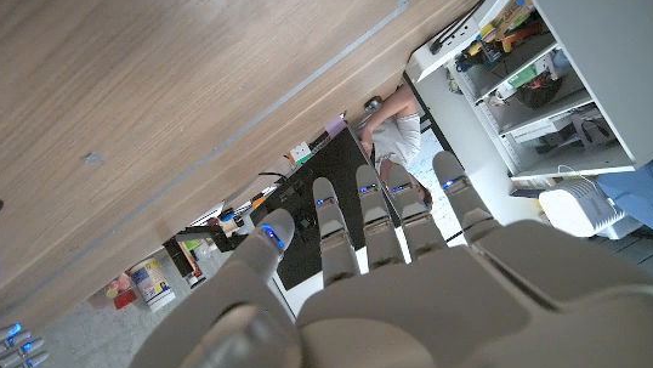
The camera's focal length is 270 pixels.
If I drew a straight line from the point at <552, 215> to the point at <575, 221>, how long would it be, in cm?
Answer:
The distance is about 15.9 centimeters.
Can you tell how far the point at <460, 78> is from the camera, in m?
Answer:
It's about 2.089 meters away.
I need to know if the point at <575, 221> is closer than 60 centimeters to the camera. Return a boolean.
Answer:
False
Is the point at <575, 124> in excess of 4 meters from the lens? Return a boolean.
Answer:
False
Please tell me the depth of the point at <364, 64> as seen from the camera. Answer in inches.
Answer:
The point at <364, 64> sits about 19.6 inches away.
